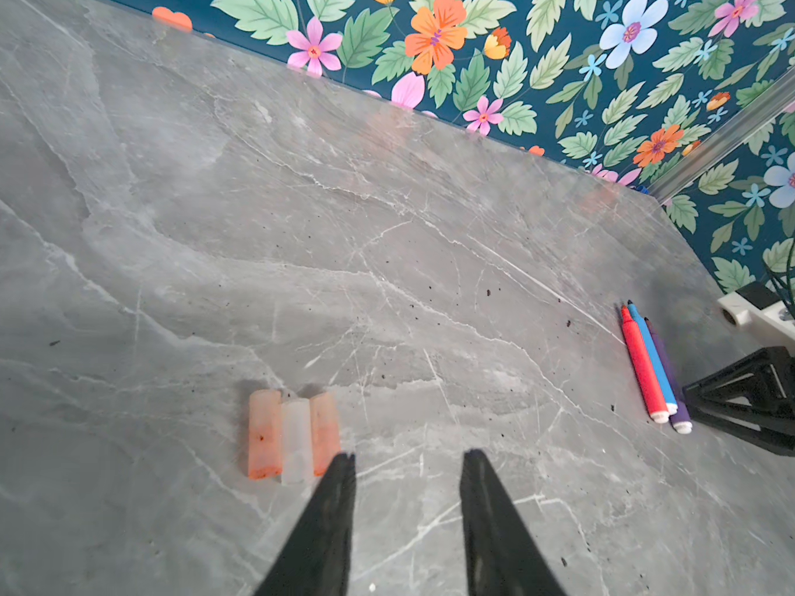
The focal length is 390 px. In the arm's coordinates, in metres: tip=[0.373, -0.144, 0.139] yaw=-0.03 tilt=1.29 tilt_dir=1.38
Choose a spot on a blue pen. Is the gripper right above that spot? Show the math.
Blue pen: pixel (657, 364)
Going straight down, the gripper lands at: (272, 566)
Error right in the picture ~ 0.342 m
Error up in the picture ~ 0.169 m
Picture right, in the arm's axes = (cos(yaw), sin(yaw)) = (cos(-0.03), sin(-0.03)) = (1.000, -0.030)
Picture up, in the arm's axes = (-sin(yaw), cos(yaw)) = (0.030, 1.000)
Move = error right * picture right + error up * picture up = 0.342 * (1.000, -0.030) + 0.169 * (0.030, 1.000) = (0.347, 0.159) m
New position = tip + move = (0.373, -0.144) + (0.347, 0.159) = (0.720, 0.015) m
Length of the move = sqrt(0.347**2 + 0.159**2) = 0.382 m
Lined up (within 0.02 m)? 0.382 >= 0.02, so no
